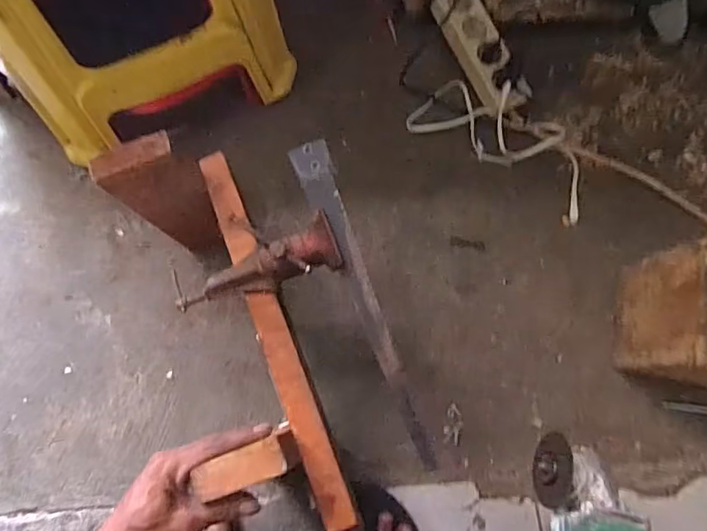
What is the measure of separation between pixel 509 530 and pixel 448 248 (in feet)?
1.171

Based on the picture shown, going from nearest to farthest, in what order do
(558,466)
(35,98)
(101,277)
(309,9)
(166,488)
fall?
(166,488), (558,466), (35,98), (101,277), (309,9)

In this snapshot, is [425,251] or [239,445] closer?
[239,445]

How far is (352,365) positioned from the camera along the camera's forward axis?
0.703 meters

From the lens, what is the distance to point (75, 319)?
2.279ft

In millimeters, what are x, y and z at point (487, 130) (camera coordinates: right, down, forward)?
(196, -202, 770)

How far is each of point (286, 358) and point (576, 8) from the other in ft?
2.165

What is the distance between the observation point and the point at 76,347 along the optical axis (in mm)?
684

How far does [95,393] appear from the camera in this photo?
2.227ft

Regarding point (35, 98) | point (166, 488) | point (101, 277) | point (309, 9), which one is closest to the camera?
point (166, 488)

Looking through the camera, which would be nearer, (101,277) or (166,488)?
(166,488)

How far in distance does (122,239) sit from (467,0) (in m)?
0.613

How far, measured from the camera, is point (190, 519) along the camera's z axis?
0.434 m

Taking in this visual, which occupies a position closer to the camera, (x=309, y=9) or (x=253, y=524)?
(x=253, y=524)

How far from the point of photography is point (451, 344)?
2.350 feet

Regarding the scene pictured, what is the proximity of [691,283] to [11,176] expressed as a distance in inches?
36.08

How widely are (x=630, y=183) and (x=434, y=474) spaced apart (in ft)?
1.598

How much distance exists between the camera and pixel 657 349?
0.620 meters

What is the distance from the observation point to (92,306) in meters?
0.707

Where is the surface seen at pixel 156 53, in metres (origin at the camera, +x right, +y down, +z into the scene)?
(-0.246, -0.265, 0.617)

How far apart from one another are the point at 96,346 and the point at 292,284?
28.0 cm

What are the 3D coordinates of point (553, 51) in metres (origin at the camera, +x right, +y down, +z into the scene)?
(0.302, -0.327, 0.793)

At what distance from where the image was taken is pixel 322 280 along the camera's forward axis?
706 mm
